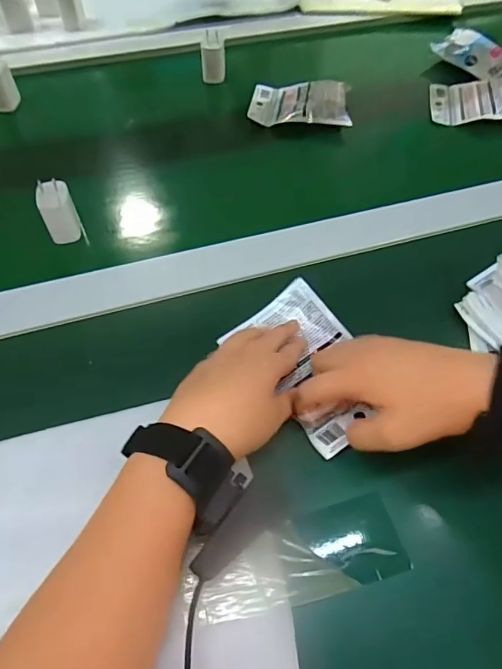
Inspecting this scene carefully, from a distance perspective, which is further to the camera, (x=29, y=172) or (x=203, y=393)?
(x=29, y=172)

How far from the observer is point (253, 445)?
30.1cm

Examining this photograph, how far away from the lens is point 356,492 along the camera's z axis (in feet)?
1.11

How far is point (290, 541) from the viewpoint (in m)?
0.32

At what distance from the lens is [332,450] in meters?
0.35

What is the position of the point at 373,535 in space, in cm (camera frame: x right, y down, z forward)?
(8.6, 14.1, 32.4)

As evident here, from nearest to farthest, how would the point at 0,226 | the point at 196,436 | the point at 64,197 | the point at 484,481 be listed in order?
the point at 196,436
the point at 484,481
the point at 64,197
the point at 0,226

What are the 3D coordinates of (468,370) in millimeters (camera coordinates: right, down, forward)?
(136, 23, 290)

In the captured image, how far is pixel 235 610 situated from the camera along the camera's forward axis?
284mm

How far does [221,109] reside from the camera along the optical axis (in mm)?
740

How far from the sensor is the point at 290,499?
332 millimetres

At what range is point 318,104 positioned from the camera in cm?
58.3

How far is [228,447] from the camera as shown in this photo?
0.921 feet

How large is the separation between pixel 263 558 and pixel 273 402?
102mm

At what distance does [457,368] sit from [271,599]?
0.610ft

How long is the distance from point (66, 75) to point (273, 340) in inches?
21.56

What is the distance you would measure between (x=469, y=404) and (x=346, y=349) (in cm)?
10.1

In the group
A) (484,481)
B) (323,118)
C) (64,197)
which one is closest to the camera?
(484,481)

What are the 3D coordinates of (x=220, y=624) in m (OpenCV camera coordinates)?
(-0.018, 0.174, 0.278)

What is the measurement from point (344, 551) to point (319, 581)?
26 millimetres

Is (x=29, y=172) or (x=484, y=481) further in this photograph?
(x=29, y=172)

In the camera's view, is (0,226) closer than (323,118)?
No

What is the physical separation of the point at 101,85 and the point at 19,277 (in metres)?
0.33
